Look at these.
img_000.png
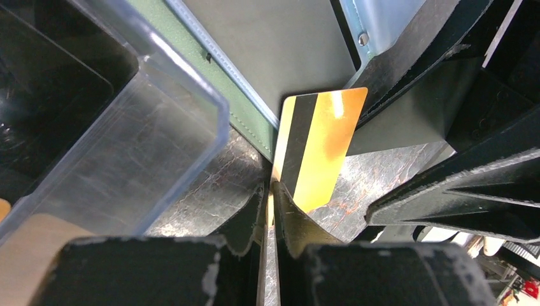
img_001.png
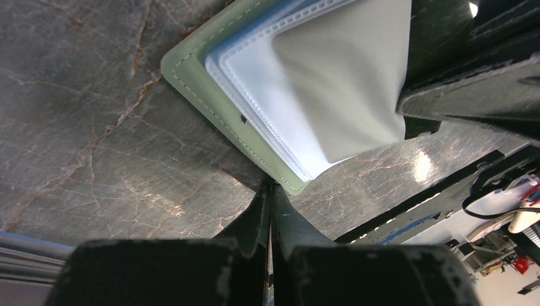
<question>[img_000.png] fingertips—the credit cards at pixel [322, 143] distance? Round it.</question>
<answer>4 cm.</answer>
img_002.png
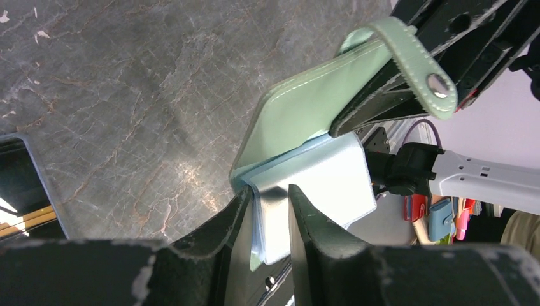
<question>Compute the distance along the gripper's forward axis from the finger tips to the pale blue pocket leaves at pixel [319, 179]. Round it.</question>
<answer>1 cm.</answer>
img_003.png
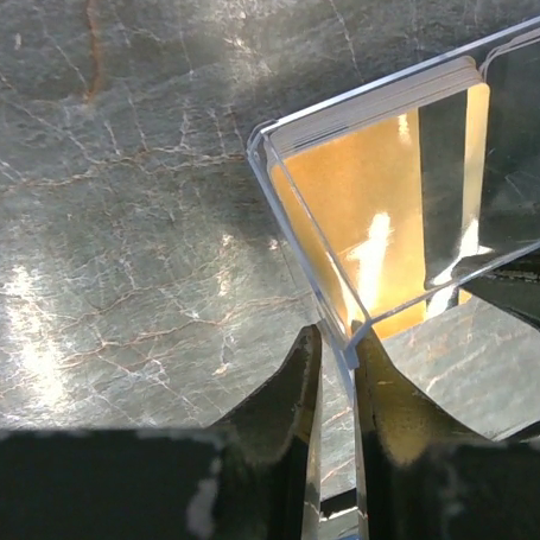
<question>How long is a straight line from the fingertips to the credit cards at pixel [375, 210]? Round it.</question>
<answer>4 cm.</answer>
